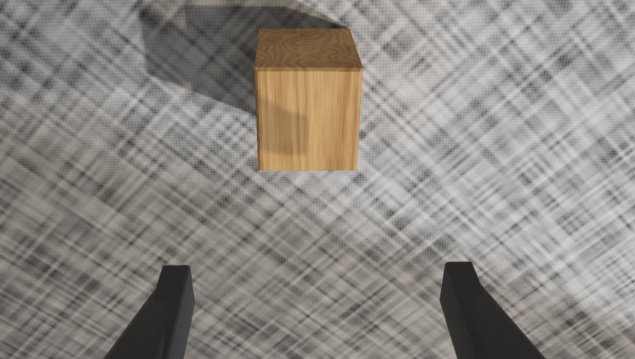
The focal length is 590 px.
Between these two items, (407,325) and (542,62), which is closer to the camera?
(542,62)

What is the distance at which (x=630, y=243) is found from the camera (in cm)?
28.2

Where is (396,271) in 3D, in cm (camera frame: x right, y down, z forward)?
(3.8, 4.4, 28.3)

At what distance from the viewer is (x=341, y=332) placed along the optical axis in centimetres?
30.2

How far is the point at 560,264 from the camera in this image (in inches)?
11.26

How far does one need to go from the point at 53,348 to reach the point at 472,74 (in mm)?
240

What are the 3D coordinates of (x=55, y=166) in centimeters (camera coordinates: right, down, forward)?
(-10.9, -0.5, 24.6)

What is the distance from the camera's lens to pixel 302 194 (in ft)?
0.850

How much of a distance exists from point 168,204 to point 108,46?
7.2 centimetres

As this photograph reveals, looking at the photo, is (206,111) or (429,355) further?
(429,355)

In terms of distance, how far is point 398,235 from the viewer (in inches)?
10.74

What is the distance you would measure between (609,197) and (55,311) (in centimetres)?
26.5

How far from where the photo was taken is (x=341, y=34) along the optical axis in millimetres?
216

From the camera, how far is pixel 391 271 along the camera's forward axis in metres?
0.283

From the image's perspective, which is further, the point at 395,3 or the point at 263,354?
the point at 263,354

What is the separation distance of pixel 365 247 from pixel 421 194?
0.121 ft

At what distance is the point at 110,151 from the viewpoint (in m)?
0.244
